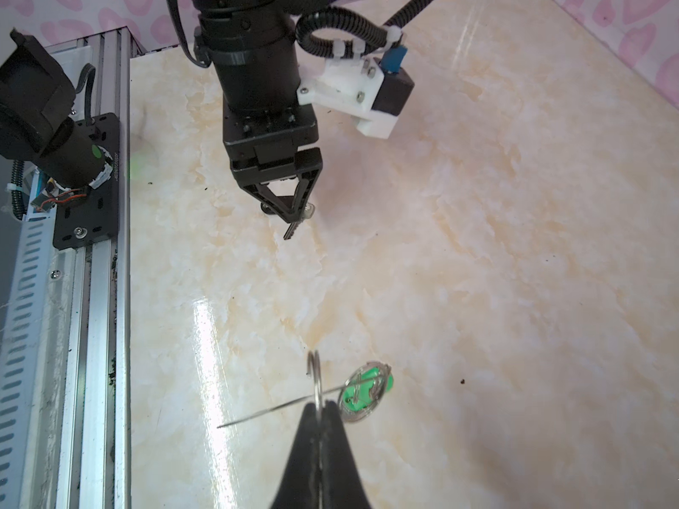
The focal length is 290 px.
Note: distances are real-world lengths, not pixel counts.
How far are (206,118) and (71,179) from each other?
0.18 meters

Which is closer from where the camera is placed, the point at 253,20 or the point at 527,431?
the point at 253,20

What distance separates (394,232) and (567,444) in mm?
226

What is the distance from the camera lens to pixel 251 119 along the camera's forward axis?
197 mm

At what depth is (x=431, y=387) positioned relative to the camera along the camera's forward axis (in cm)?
26.4

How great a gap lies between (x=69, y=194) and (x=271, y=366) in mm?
321

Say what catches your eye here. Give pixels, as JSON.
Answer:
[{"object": "keyring", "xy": [316, 373]}]

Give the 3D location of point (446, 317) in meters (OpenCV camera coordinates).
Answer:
(0.104, 0.058, 0.290)

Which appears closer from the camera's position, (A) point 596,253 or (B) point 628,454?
(B) point 628,454

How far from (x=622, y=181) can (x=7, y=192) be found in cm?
76.6

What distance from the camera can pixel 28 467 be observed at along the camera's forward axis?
0.754 feet

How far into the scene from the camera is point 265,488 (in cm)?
23.1

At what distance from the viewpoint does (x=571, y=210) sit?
1.115ft

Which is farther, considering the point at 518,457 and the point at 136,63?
the point at 136,63

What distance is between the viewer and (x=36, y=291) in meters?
0.29

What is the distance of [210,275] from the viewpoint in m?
0.30

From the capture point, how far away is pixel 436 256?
31.6 centimetres

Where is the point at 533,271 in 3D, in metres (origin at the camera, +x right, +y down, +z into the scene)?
(0.198, 0.017, 0.310)
